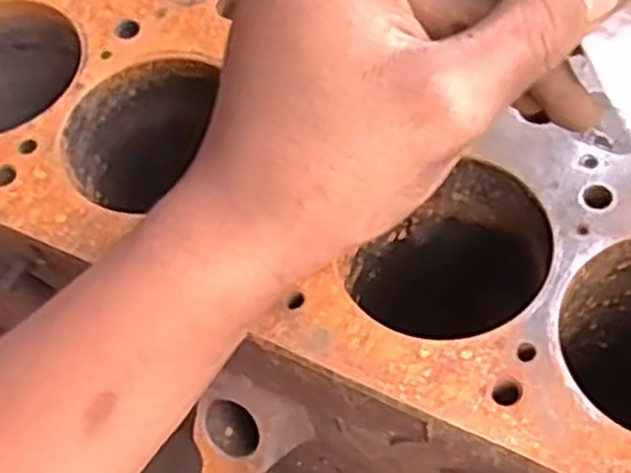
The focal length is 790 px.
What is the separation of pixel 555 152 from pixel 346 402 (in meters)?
0.124

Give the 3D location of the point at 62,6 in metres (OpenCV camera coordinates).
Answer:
(-0.108, -0.097, 0.375)

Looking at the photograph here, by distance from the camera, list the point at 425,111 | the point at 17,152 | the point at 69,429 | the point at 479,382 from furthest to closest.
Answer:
the point at 17,152 → the point at 479,382 → the point at 69,429 → the point at 425,111

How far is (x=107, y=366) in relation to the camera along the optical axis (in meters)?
0.227

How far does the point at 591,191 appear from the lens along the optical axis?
0.291m

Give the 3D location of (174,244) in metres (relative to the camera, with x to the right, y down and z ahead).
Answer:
(-0.038, 0.003, 0.222)

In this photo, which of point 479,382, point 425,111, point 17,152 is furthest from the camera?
point 17,152

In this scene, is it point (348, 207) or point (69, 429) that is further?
point (69, 429)

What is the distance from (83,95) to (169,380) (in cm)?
16.1

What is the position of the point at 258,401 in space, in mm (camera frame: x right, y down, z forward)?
(-24, 69, 330)

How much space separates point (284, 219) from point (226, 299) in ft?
0.096

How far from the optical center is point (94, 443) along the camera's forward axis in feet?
0.767

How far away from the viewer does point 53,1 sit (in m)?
0.378

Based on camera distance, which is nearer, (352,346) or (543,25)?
(543,25)

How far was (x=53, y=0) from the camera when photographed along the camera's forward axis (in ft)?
1.245

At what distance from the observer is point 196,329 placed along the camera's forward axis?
223 millimetres

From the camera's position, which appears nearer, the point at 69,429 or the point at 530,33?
the point at 530,33

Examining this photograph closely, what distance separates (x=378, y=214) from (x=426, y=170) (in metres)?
0.017

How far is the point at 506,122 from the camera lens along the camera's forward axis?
311 mm

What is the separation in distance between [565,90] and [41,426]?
0.599 ft

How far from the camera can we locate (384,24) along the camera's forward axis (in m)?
0.203

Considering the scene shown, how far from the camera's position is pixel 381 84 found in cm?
19.8

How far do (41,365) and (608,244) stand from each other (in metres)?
0.193
